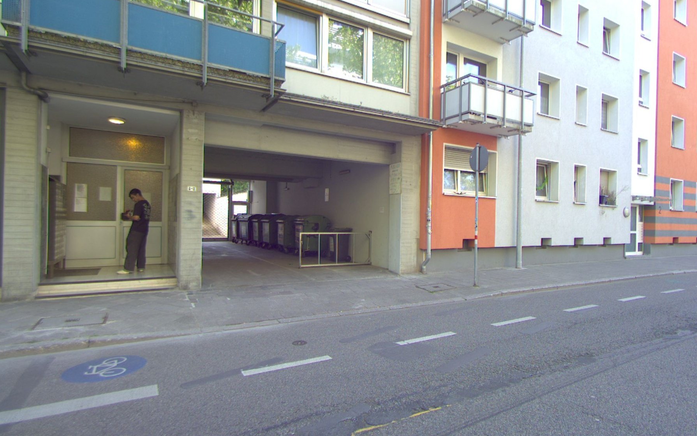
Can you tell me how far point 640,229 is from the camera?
54.9 feet

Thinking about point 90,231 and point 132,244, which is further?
point 90,231

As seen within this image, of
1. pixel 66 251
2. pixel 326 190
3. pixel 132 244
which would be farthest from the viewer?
pixel 326 190

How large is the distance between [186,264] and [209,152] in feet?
19.9

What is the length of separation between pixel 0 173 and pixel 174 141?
275 cm

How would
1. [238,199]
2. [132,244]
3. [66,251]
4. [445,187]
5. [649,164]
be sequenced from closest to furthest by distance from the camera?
[132,244]
[66,251]
[445,187]
[649,164]
[238,199]

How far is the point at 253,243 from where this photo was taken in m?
17.8

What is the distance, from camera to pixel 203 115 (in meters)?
8.16

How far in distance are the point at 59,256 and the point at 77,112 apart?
3.06 meters

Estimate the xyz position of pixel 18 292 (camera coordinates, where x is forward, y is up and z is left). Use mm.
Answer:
(6355, -1160, 5315)

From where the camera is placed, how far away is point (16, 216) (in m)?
6.31

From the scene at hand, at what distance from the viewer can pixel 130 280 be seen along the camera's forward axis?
737 cm

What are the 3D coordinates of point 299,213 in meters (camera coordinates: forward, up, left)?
(14.25, 0.17, 1.81)

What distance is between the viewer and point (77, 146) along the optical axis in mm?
8730

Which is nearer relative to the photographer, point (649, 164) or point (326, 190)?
point (326, 190)

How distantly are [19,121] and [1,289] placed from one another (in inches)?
102

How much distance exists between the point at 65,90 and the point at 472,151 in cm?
806

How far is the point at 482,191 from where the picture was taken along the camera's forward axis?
1174 centimetres

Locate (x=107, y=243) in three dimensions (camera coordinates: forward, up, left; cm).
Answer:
(906, -56, 558)

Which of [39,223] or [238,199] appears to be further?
[238,199]

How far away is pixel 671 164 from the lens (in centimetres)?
1730

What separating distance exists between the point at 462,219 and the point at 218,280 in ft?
22.0

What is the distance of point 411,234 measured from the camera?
1020 centimetres
